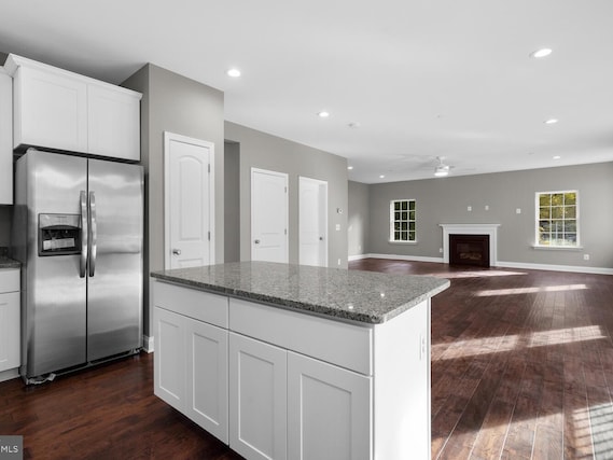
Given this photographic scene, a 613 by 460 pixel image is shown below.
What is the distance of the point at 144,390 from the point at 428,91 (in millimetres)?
3948

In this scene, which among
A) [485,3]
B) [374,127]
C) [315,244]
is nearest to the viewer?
[485,3]

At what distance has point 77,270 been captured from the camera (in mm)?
2531

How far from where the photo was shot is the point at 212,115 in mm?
3606

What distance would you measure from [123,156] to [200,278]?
1.88 metres

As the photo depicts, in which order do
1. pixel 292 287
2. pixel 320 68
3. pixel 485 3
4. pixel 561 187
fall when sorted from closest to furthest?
pixel 292 287
pixel 485 3
pixel 320 68
pixel 561 187

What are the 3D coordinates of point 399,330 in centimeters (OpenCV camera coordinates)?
(34, 37, 128)

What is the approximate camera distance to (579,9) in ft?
7.83

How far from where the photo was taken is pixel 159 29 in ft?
8.38

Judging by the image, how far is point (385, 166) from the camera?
334 inches

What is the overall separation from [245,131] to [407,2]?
3.18 m

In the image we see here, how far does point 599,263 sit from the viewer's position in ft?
27.0

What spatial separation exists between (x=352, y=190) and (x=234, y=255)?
265 inches

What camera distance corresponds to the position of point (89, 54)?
9.42 ft

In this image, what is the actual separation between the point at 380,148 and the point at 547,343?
4.26 metres

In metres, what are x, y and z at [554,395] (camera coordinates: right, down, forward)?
(1.66, 1.11, 2.34)

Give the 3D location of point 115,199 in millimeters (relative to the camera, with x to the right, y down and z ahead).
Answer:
(-1579, -250, 2736)

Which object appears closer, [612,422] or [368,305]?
[368,305]

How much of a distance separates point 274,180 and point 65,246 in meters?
3.42

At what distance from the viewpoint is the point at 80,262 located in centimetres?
254

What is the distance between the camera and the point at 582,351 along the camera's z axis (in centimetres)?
317

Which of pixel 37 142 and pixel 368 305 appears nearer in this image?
pixel 368 305

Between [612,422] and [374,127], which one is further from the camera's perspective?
[374,127]
